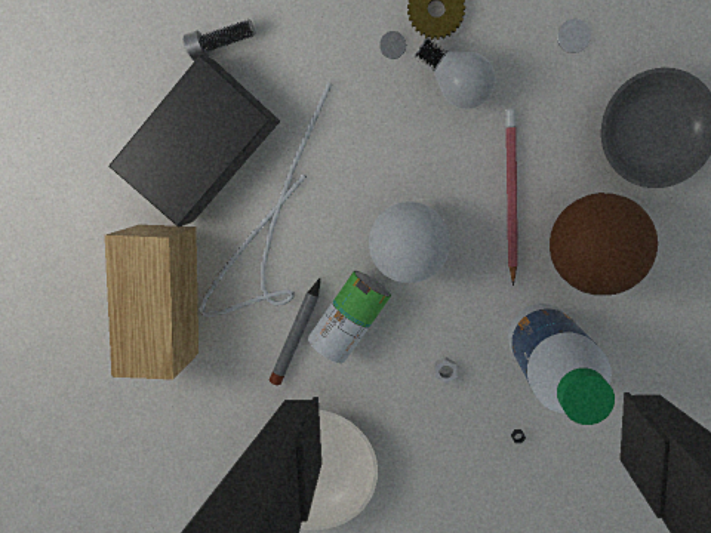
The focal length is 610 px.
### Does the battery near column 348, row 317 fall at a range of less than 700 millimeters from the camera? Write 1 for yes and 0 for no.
1

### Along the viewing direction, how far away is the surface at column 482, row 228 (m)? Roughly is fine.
0.44 meters

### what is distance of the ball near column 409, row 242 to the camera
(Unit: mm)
393 millimeters

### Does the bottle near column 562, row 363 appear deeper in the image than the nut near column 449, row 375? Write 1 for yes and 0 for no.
0

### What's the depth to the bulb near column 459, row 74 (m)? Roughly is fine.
0.39 meters

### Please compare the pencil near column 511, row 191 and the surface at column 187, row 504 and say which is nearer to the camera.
the pencil near column 511, row 191

